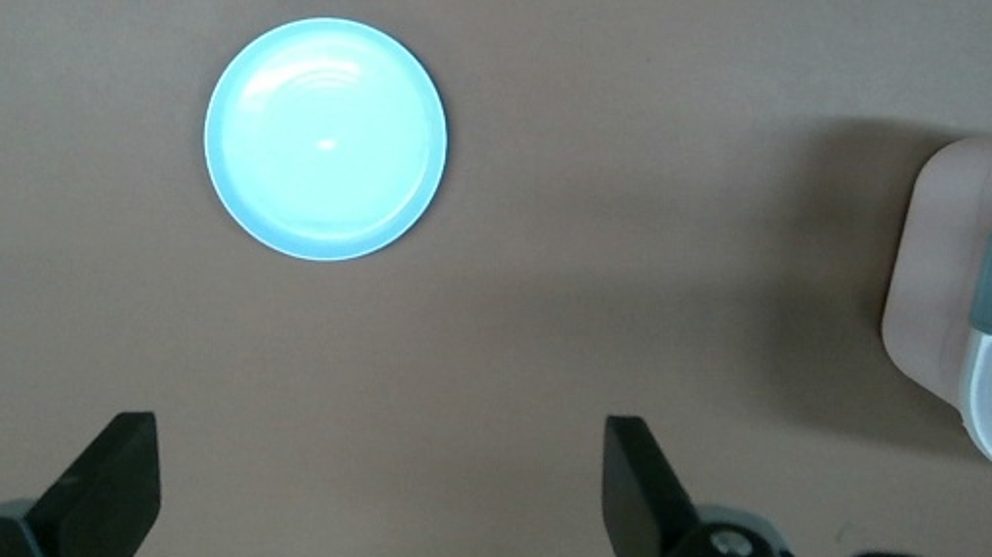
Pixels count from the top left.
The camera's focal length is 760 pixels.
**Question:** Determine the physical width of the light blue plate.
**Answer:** roughly 18.4 centimetres

